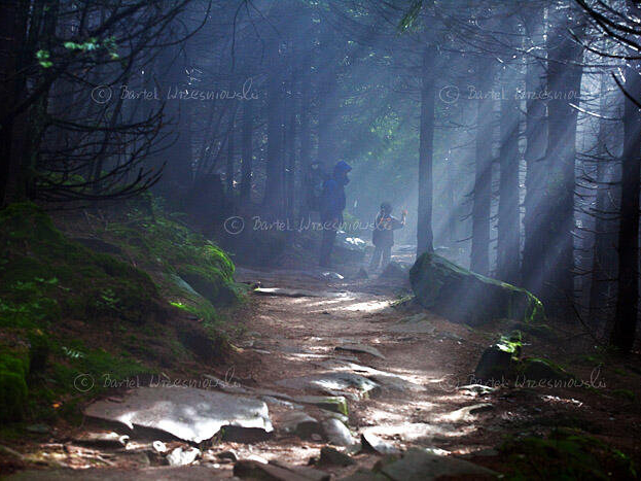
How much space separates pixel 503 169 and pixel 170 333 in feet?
43.0

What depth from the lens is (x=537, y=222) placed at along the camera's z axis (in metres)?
12.1

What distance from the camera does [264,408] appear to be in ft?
16.2

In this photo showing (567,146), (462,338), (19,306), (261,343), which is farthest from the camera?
(567,146)

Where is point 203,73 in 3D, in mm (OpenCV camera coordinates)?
(-4604, -6544, 22663)

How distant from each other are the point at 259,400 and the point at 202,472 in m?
1.75

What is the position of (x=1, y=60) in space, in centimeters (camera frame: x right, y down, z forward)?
(-334, -188, 605)

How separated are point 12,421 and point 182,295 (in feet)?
16.2

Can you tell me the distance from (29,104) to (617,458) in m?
5.83

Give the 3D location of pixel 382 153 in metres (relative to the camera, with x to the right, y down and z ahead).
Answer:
(3.53, -4.94, 32.91)

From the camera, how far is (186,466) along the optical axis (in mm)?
3649

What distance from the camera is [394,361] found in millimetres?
8179

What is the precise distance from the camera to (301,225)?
2732cm

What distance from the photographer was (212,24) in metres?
19.5

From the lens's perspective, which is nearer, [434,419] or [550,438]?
[550,438]

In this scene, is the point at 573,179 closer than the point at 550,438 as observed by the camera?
No

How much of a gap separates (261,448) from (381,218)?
17969 millimetres

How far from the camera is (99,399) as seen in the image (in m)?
4.47

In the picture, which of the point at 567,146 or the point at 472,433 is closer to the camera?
the point at 472,433

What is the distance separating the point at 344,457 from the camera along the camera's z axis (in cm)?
397

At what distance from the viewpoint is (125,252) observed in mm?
8900

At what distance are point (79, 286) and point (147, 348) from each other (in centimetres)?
95

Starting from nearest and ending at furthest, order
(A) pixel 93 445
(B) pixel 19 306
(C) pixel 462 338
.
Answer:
(A) pixel 93 445 → (B) pixel 19 306 → (C) pixel 462 338
